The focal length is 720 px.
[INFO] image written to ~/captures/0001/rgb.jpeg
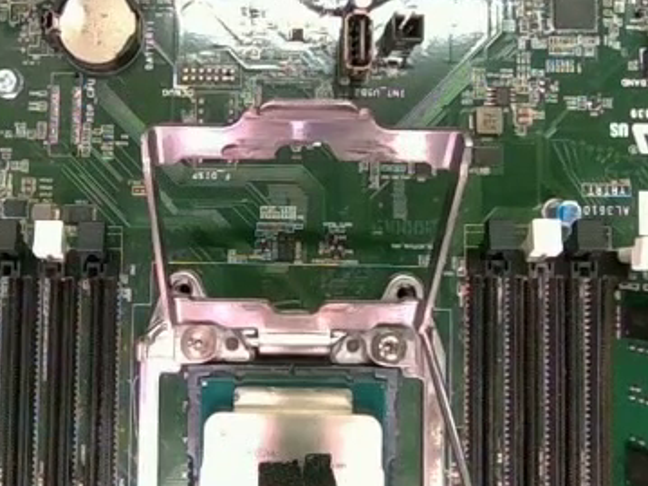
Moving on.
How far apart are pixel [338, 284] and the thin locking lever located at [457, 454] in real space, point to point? about 50 mm
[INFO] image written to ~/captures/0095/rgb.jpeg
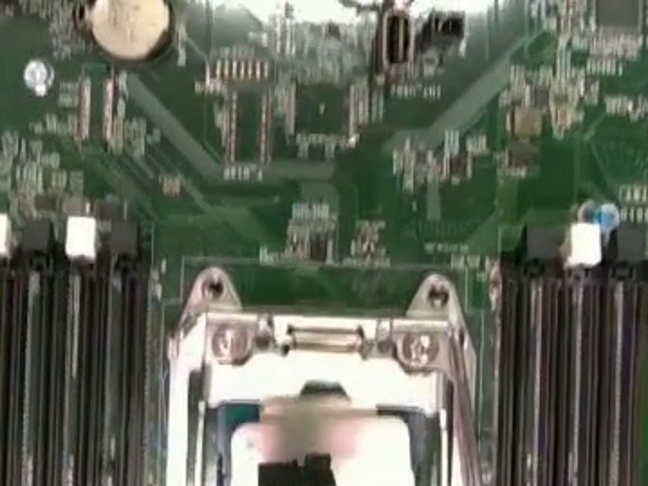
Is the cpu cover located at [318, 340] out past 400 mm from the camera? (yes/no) no
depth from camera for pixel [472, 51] about 182 mm
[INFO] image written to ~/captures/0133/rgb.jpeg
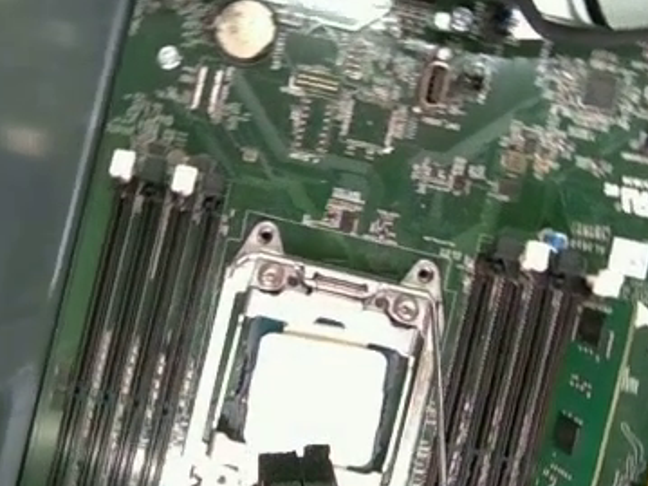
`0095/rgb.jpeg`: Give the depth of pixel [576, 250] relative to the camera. about 167 mm
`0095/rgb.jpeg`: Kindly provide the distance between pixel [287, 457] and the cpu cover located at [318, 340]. about 28 mm
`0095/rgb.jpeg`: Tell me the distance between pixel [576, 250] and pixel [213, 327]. about 86 mm
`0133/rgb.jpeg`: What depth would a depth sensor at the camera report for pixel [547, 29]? about 233 mm
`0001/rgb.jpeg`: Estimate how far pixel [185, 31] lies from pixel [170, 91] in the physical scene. about 16 mm
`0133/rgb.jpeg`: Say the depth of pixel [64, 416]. about 238 mm
